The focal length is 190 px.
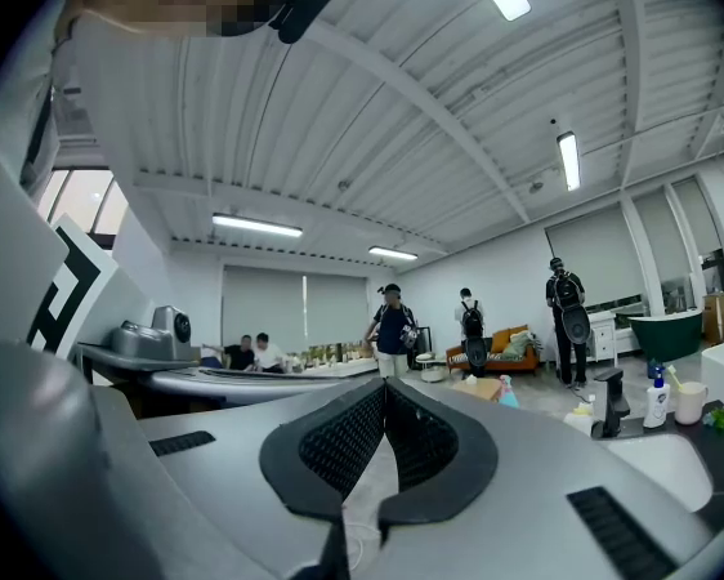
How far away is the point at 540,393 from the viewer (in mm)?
1682

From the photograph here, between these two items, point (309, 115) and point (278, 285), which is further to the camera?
point (278, 285)

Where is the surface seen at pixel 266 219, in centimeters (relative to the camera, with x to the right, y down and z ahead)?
(-151.4, -108.1, 281.6)

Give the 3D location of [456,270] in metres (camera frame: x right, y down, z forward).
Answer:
(2.193, -0.461, 4.181)

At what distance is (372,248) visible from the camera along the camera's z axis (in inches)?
128.25

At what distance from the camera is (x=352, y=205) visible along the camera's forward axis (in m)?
2.604

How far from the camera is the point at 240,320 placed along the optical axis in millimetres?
3628

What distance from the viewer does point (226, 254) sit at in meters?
3.570

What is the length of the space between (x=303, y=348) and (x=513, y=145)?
4878mm

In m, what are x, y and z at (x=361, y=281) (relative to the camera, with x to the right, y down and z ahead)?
(-0.019, -0.222, 5.169)

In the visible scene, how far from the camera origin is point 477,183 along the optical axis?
2.126 m

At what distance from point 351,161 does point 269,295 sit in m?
3.208

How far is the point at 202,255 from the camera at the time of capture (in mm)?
3356

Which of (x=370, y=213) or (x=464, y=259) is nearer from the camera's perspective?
(x=370, y=213)

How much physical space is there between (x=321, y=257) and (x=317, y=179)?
2.602 metres

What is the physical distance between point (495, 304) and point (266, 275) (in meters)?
4.838

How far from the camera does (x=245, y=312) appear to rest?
3706 mm

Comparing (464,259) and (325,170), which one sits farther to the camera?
(464,259)

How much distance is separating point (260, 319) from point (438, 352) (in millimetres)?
4122

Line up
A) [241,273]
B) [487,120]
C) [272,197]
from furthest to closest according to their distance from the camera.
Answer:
[241,273]
[272,197]
[487,120]

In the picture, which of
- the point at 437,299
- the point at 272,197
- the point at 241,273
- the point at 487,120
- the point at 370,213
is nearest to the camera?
the point at 487,120

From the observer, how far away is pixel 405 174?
6.685 ft

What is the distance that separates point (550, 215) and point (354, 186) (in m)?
3.515
